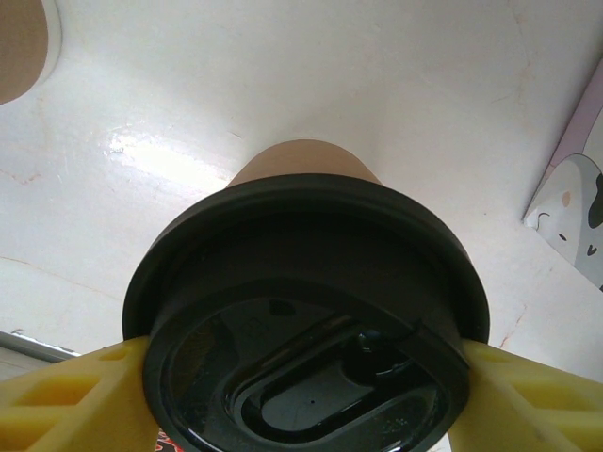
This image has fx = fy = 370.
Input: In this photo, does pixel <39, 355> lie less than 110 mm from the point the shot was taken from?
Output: no
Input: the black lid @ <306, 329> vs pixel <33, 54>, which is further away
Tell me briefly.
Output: Pixel <33, 54> is more distant.
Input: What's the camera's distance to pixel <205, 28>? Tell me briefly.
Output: 140 mm from the camera.
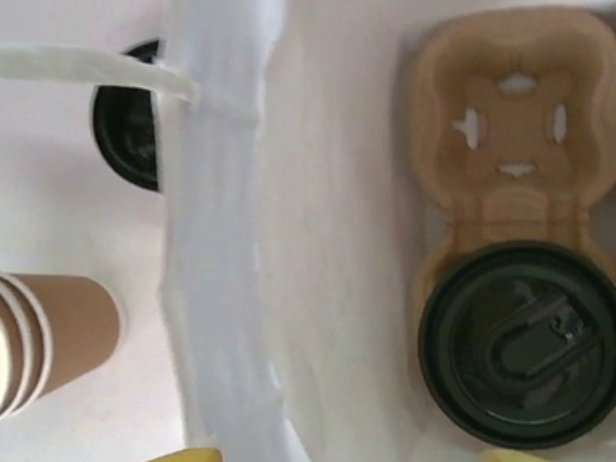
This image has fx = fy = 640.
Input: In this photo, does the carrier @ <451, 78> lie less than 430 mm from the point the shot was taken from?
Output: yes
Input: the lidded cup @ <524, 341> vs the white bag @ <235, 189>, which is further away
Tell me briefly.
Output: The lidded cup is more distant.
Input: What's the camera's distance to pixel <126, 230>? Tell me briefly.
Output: 441 mm from the camera.
